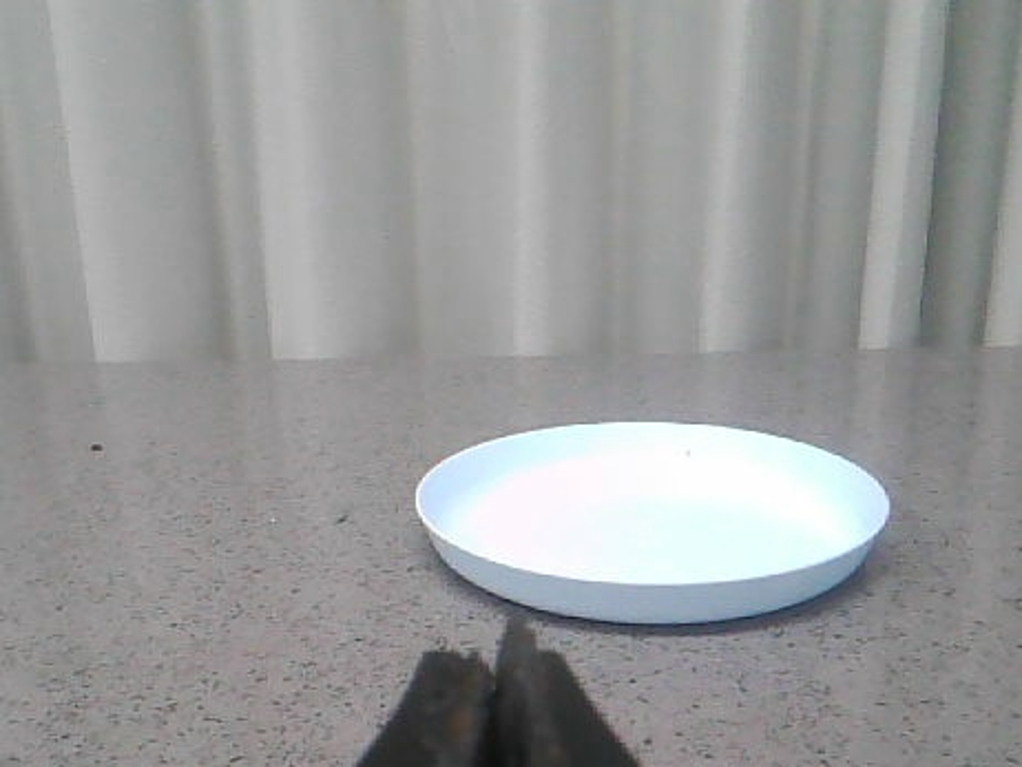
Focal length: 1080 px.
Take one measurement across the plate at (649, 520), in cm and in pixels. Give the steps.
Actual span ≈ 17.5 cm
Edge pixels: (421, 523), (888, 523)
Span in the image = 888 − 421 = 467 px
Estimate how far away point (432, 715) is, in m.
0.10
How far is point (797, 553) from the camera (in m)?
0.42
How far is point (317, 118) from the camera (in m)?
0.71
